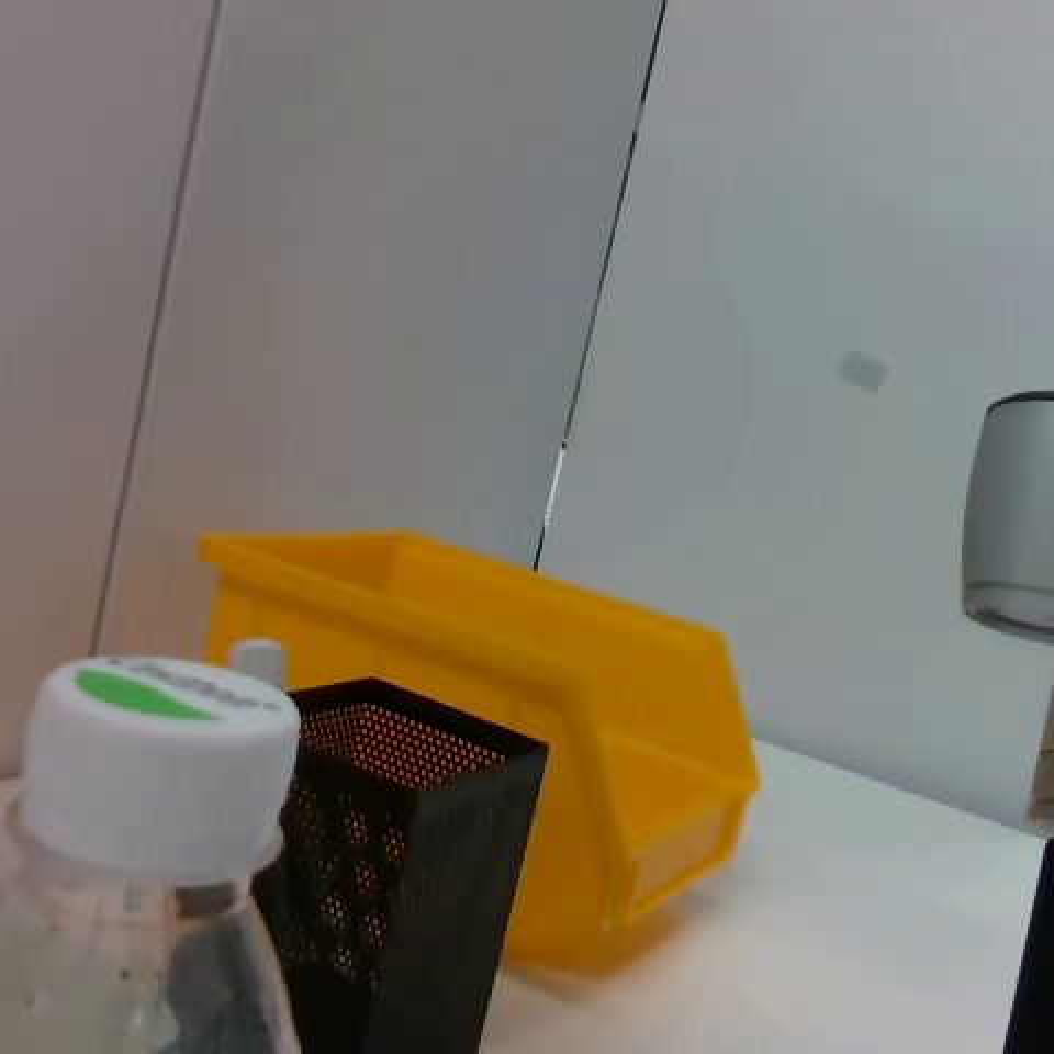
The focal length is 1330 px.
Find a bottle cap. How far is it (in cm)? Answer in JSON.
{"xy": [159, 758], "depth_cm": 15.7}
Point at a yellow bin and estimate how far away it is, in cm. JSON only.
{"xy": [422, 613], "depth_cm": 51.3}
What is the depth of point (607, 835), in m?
0.48
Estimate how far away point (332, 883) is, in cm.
36.6
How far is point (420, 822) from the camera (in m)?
0.36
